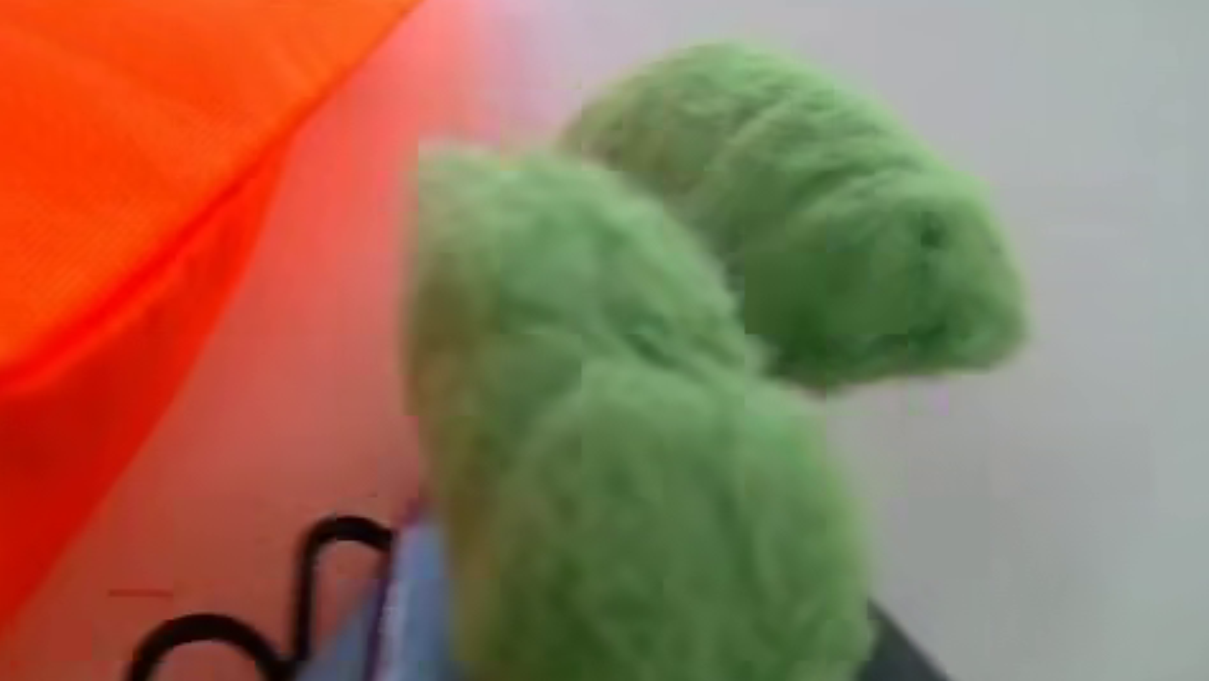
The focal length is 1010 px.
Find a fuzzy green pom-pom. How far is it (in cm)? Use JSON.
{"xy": [865, 258], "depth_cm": 6.7}
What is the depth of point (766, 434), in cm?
6.0
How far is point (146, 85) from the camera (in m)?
0.101
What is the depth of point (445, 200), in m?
0.064
